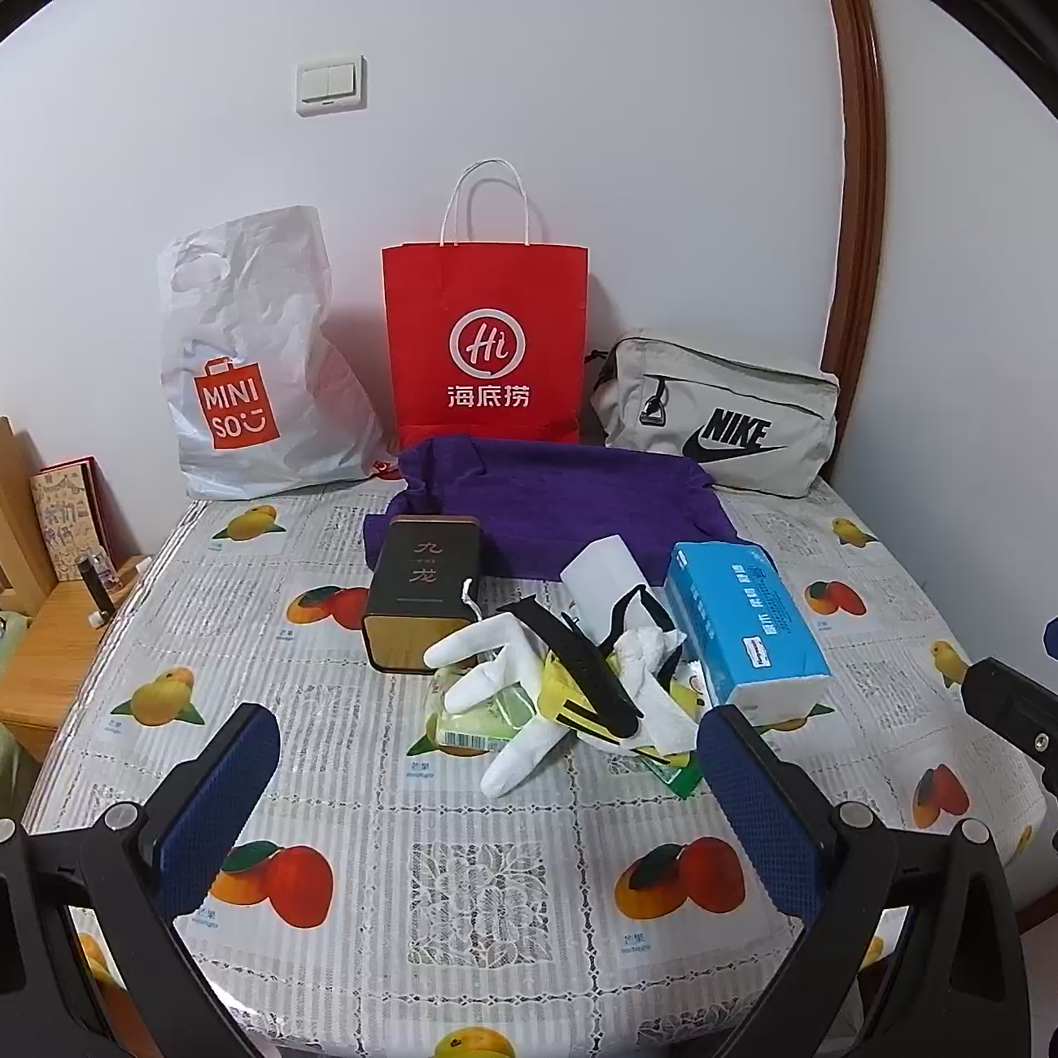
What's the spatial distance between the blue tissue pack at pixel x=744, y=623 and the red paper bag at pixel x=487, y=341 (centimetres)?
40.2cm.
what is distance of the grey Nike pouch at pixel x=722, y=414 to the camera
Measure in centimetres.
55.6cm.
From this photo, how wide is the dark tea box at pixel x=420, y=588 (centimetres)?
6.8cm.
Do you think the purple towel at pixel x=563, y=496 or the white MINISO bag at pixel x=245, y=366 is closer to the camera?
The white MINISO bag.
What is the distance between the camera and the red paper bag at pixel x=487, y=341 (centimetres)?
52.6cm.
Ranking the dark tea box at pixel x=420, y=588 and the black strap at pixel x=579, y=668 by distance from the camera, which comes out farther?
The dark tea box.
